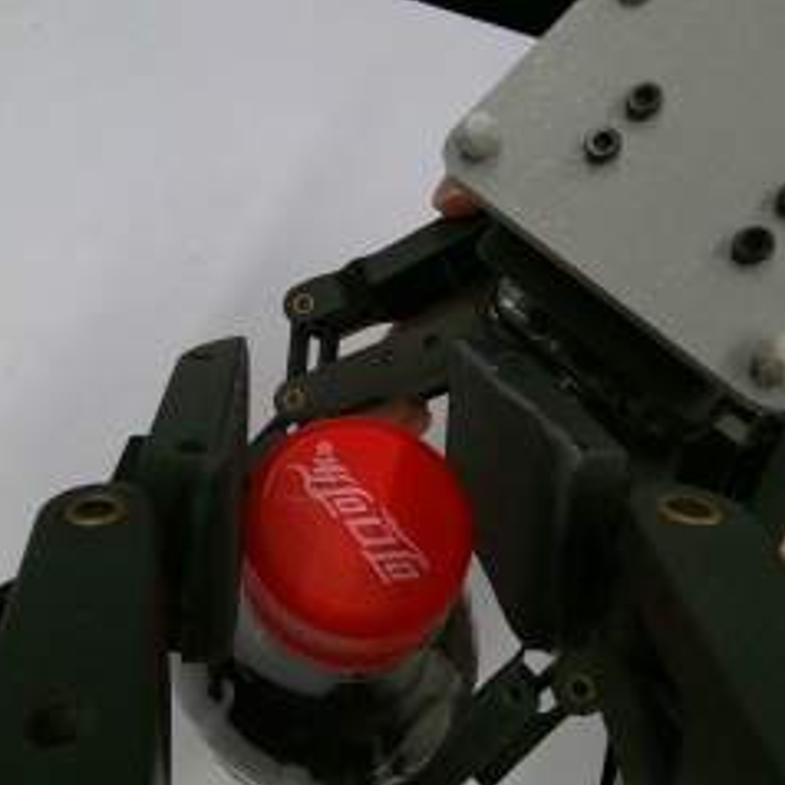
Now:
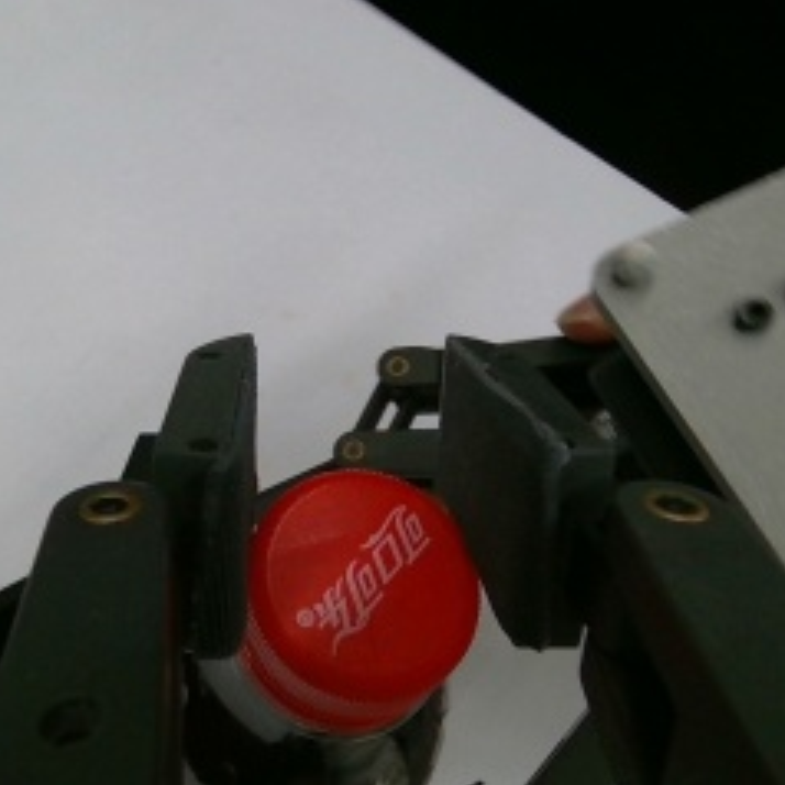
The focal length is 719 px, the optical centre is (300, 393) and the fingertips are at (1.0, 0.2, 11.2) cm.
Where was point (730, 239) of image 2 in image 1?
[556, 78]
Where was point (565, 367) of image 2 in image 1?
[457, 246]
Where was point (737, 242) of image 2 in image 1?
[563, 79]
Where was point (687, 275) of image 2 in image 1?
[529, 128]
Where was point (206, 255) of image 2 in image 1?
[93, 227]
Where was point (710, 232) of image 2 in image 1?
[536, 78]
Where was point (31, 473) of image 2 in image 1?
out of view
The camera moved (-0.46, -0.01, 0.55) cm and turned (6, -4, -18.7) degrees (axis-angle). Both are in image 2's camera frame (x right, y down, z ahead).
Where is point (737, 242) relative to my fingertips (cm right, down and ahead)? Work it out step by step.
Match in image 1: (563, 79)
Lens distortion: small
With the camera's turn undone = (563, 79) rotated by (-6, 4, 18.7) degrees = (687, 262)
Disparity in x = 687 - 737 = -50 px
Pixels from centre = 687 - 300 = 387 px
Depth = (focal length · move right - pixels from centre · move ahead) / disparity = (719 · (-0.46) - 387 · 0.55) / (-50) = (-330.74 - 212.85) / (-50) = -543.59 / (-50) = 10.9 cm
Right of the camera = (x - centre x) · depth / focal length = (737 - 300) · 10.9 / 719 = 6.6 cm
Down from the camera = (y - centre y) · depth / focal length = (242 - 393) · 10.9 / 719 = -2.3 cm
From the fingertips = (right, down, depth) - fingertips = (6.6, -2.3, 10.9) - (1.0, 0.2, 11.2) = (5.6, -2.5, -0.3) cm
Would the fingertips close on that exact spot? no
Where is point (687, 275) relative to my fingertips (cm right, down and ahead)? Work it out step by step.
Match in image 1: (529, 128)
Lens distortion: small
With the camera's turn undone = (529, 128) rotated by (-6, 4, 18.7) degrees = (640, 298)
Disparity in x = 640 - 687 = -47 px
Pixels from centre = 640 - 300 = 340 px
Depth = (focal length · move right - pixels from centre · move ahead) / disparity = (719 · (-0.46) - 340 · 0.55) / (-47) = (-330.74 - 187) / (-47) = -517.74 / (-47) = 11.0 cm
Right of the camera = (x - centre x) · depth / focal length = (687 - 300) · 11.0 / 719 = 5.9 cm
Down from the camera = (y - centre y) · depth / focal length = (275 - 393) · 11.0 / 719 = -1.8 cm
From the fingertips = (right, down, depth) - fingertips = (5.9, -1.8, 11.0) - (1.0, 0.2, 11.2) = (4.9, -2.0, -0.2) cm
Would the fingertips close on that exact spot? no
